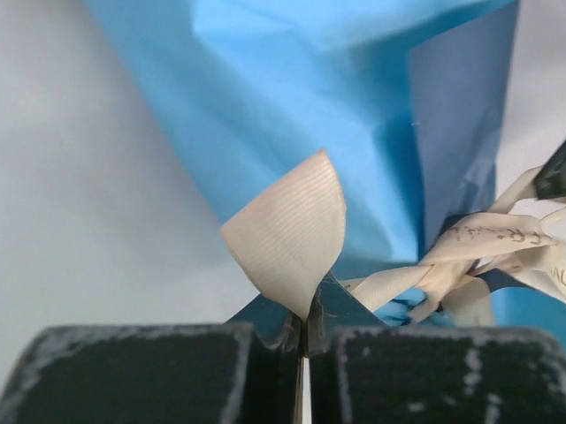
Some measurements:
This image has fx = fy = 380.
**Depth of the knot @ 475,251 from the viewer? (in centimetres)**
Approx. 16cm

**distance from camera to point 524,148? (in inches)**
Approx. 11in

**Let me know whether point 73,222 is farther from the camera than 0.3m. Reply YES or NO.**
NO

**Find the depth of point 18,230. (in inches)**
Approx. 8in

